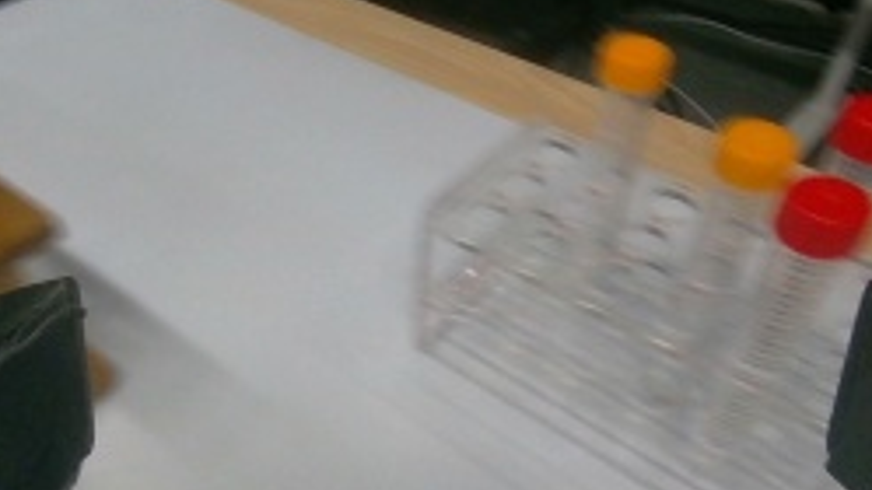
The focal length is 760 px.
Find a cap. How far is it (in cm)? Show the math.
Location: (828, 211)
Edge pixels: (809, 253), (841, 179)
Span in the image = sqrt((841 - 809)**2 + (253 - 179)**2) = 81 px
Physical span ~ 2.0 cm
Depth = focal length * physical span / span in the image = 760 * 2.0 / 81 = 18.8 cm
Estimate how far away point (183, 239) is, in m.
0.36
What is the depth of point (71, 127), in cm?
42.9
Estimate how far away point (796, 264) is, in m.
0.19
